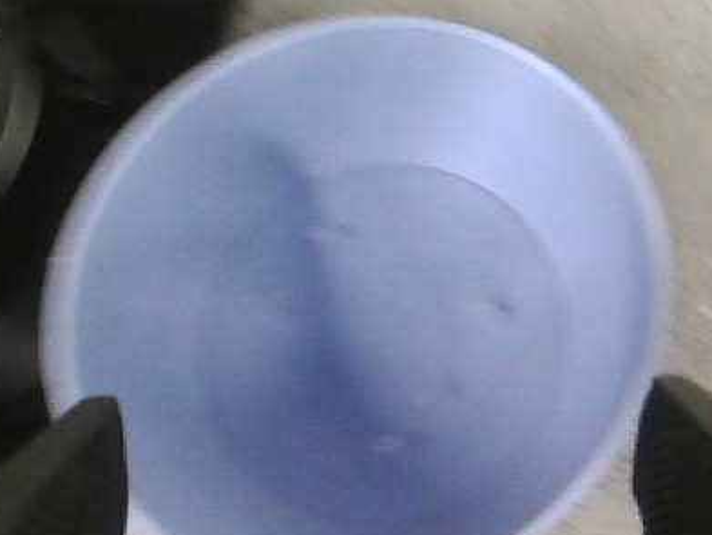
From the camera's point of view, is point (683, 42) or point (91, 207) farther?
point (683, 42)

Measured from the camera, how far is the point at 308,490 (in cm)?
25.3

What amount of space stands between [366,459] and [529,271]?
0.239 feet

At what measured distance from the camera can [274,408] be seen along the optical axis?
0.876ft

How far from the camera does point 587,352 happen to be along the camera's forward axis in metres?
0.226

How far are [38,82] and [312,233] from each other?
132 millimetres

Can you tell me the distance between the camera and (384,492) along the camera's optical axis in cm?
25.1

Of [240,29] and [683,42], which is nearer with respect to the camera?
[683,42]

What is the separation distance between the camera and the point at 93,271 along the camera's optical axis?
23.3cm

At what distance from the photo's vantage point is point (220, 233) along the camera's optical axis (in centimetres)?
27.3

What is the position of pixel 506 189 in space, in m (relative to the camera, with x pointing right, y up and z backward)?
(0.047, 0.024, -0.273)

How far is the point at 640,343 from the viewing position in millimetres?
196

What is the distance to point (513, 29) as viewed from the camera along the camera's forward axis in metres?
0.315

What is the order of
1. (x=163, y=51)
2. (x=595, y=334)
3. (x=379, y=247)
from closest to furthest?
(x=595, y=334)
(x=379, y=247)
(x=163, y=51)

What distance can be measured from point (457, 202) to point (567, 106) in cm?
5.9

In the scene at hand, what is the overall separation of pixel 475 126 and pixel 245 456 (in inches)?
4.65

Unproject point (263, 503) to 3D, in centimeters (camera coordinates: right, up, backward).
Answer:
(-2.5, -6.3, -24.6)

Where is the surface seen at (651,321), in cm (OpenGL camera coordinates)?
(6.6, -1.2, -19.8)

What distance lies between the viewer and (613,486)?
25.7 centimetres

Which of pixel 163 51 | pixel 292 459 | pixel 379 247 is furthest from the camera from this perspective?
pixel 163 51

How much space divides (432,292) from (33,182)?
0.152m

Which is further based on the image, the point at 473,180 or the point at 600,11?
the point at 600,11

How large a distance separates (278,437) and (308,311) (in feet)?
0.129
